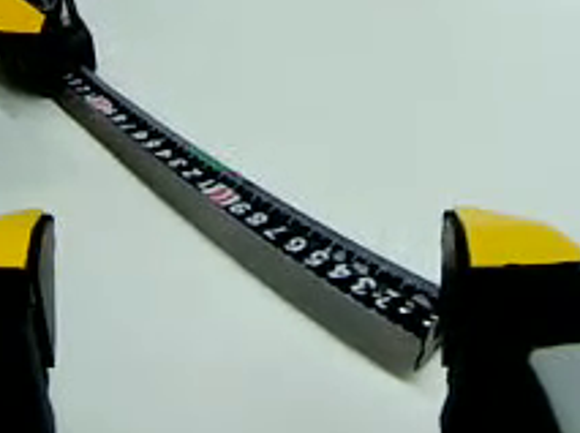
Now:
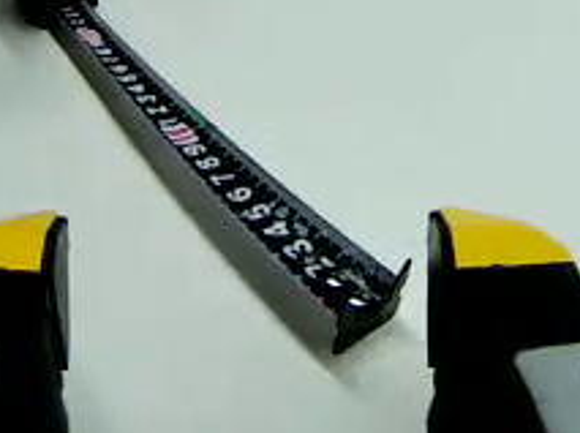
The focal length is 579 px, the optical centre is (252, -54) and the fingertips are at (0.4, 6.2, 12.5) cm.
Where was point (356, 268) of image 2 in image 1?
[421, 294]
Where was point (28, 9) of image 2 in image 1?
[25, 78]
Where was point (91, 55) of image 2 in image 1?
[106, 123]
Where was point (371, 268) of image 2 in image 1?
[429, 290]
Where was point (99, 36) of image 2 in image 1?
[109, 103]
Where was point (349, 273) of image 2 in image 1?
[416, 299]
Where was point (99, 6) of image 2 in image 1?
[98, 71]
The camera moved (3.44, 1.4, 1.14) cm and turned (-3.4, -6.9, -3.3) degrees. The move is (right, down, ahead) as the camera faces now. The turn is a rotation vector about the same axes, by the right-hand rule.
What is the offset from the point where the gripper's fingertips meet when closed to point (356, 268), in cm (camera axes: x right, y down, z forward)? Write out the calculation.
Same point in image 1: (421, 294)
Lens distortion: too large to triangulate
Depth ≈ 13.6 cm
Right of the camera ≈ 2.8 cm
Down from the camera ≈ 8.6 cm
Offset = (right, down, depth) - fingertips = (2.8, 8.6, 13.6) - (0.4, 6.2, 12.5) = (2.4, 2.4, 1.1) cm
If I closed now, would that point be between the fingertips? no
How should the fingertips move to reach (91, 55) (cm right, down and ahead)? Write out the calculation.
Same point in image 1: (106, 123)
Lens distortion: noticeable, but triangulation still works here
Corrected for the turn = (106, 123) rotated by (3.4, 6.9, 3.3) degrees = (171, 76)
Parallax in x = 171 - 91 = 80 px
Pixels from centre = 171 - 252 = -81 px
Depth = (focal length × move right - pixels from centre × move ahead) / parallax = (579 × 3.44 - (-81) × 1.14) / 80 = (1991.76 - (-92.34)) / 80 = 2084.1 / 80 = 26.1 cm
Right of the camera ≈ -7.5 cm
Down from the camera ≈ 5.1 cm
Offset = (right, down, depth) - fingertips = (-7.5, 5.1, 26.1) - (0.4, 6.2, 12.5) = (-7.9, -1.1, 13.6) cm
If I closed now, would that point be between the fingertips? no
